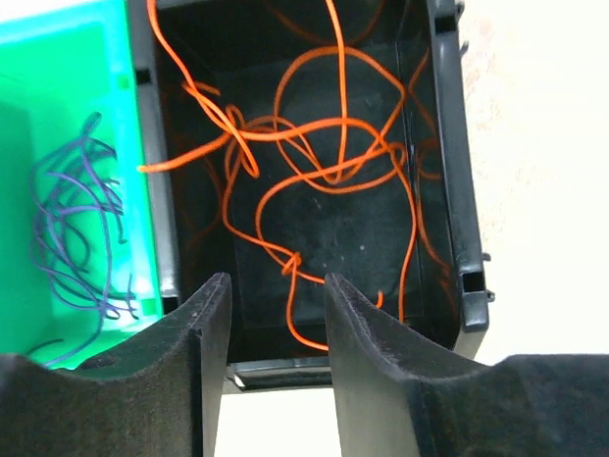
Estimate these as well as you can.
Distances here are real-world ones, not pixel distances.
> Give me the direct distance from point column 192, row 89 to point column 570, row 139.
Approximately 0.185 m.
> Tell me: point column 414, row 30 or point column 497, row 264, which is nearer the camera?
Point column 414, row 30.
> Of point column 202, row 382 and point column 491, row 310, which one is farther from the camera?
Point column 491, row 310.
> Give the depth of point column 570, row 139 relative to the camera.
Approximately 0.220 m.
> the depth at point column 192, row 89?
Approximately 0.180 m.
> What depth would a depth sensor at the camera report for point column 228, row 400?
Approximately 0.245 m.
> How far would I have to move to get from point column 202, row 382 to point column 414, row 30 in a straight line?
Approximately 0.155 m.
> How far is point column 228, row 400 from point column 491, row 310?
Approximately 0.155 m.
